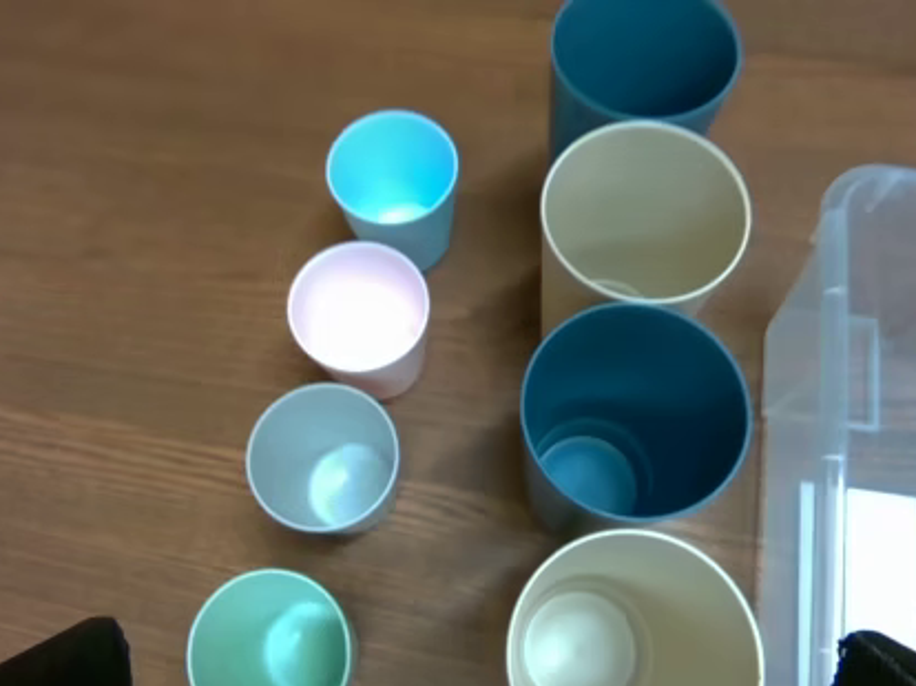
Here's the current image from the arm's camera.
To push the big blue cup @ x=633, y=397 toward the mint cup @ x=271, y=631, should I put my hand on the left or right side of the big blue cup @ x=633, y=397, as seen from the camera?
right

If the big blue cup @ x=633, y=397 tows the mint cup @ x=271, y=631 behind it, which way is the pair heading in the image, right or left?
right

